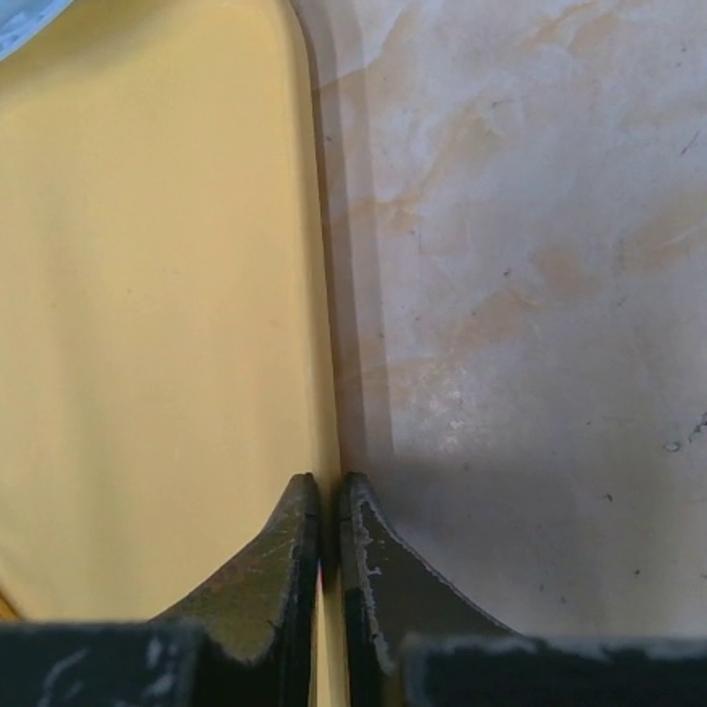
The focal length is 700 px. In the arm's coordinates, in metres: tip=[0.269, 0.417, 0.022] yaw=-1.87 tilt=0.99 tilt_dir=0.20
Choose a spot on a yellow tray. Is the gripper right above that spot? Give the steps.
Yellow tray: at (33, 251)
Spot straight below the gripper: (347, 486)
Error right in the picture: about -0.107 m
Error up in the picture: about 0.059 m
Picture right, in the arm's axes = (cos(yaw), sin(yaw)) = (cos(-1.87), sin(-1.87)) = (-0.295, -0.956)
Picture up, in the arm's axes = (-sin(yaw), cos(yaw)) = (0.956, -0.295)
Move = error right * picture right + error up * picture up = -0.107 * (-0.295, -0.956) + 0.059 * (0.956, -0.295) = (0.088, 0.085) m
Goal = tip + move = (0.269, 0.417) + (0.088, 0.085) = (0.357, 0.502) m
Distance to move = sqrt(0.088^2 + 0.085^2) = 0.122 m
Lined up (within 0.02 m)? 0.122 >= 0.02, so no
